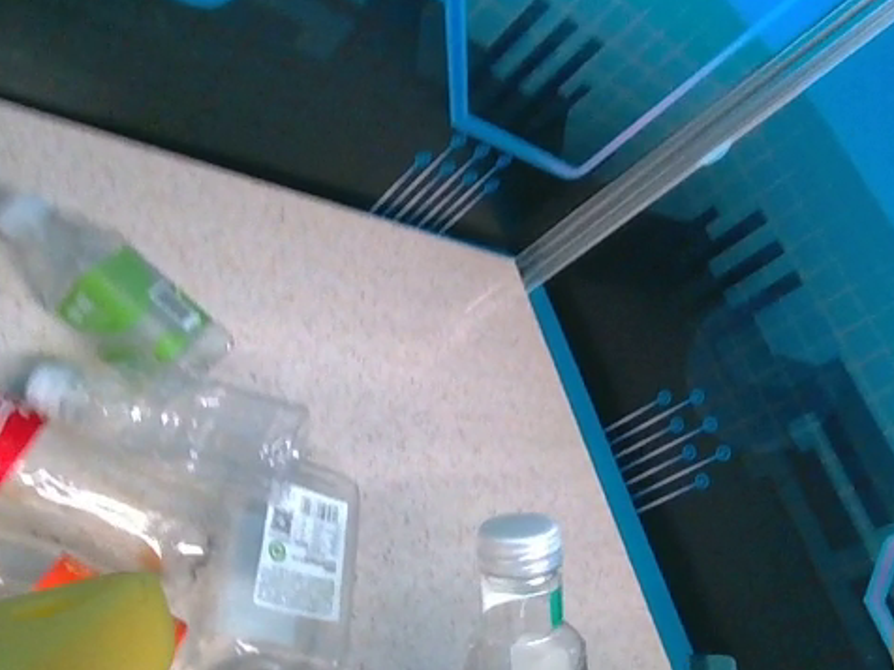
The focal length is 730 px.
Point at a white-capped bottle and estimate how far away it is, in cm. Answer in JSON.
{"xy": [83, 271], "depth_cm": 45.7}
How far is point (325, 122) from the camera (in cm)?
67.7
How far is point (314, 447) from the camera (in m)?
0.588
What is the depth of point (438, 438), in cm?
69.9
